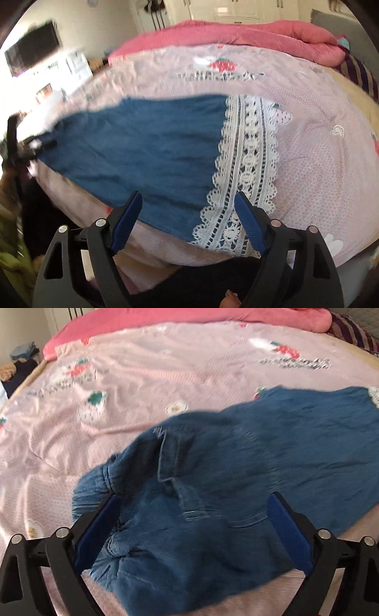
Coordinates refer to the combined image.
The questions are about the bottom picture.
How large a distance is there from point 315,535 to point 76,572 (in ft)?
0.318

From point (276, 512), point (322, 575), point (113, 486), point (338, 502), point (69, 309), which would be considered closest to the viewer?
point (322, 575)

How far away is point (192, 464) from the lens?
0.160 metres

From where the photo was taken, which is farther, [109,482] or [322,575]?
[109,482]

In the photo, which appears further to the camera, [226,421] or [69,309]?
[69,309]

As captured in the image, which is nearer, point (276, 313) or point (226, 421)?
point (226, 421)

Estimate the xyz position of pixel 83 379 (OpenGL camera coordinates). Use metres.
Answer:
(-0.253, 0.190, -0.354)

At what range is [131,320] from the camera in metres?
0.536

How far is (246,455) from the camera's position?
175mm

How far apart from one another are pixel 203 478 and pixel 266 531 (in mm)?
71

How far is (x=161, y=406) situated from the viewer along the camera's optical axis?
269 millimetres

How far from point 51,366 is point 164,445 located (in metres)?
0.730

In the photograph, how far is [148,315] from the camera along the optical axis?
53.8cm

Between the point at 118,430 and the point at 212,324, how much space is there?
1.812ft

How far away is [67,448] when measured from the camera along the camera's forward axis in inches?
8.69

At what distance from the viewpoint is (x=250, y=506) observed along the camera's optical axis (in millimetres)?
152

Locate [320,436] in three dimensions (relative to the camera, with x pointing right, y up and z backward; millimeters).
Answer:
(172, 29, -197)

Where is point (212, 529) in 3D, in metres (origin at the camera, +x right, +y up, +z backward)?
(0.016, -0.049, -0.127)

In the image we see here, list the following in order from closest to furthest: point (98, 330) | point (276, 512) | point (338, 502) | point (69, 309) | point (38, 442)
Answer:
point (276, 512) < point (338, 502) < point (38, 442) < point (98, 330) < point (69, 309)

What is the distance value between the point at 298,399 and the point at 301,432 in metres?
0.059

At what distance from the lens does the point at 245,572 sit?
0.396ft

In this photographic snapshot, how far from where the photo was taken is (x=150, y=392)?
0.292m

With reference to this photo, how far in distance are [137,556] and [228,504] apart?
8.4 cm
